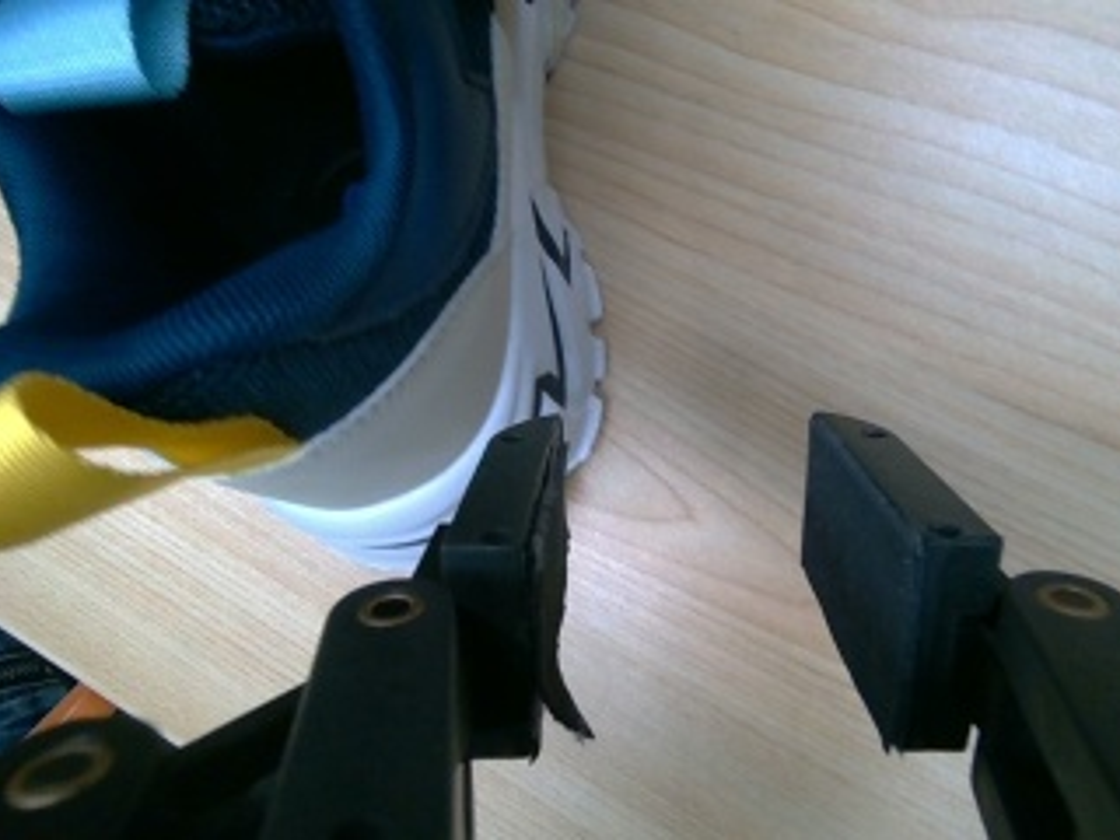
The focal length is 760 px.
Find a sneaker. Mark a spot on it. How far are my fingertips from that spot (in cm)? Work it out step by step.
Where the fingertips would meet: at (685, 464), depth: about 11.2 cm
Sneaker: at (302, 260), depth: about 9.2 cm
Ahead = object depth - fingertip depth = 9.2 - 11.2 = -2.0 cm
Right of the fingertips: about -4.8 cm
Down from the fingertips: about -2.6 cm
Straight-line distance = sqrt(ahead^2 + right^2 + down^2) = sqrt((-2.0)^2 + (-4.8)^2 + (-2.6)^2) = 5.8 cm
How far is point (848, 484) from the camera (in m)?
0.09
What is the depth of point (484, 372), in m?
0.14
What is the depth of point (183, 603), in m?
0.20
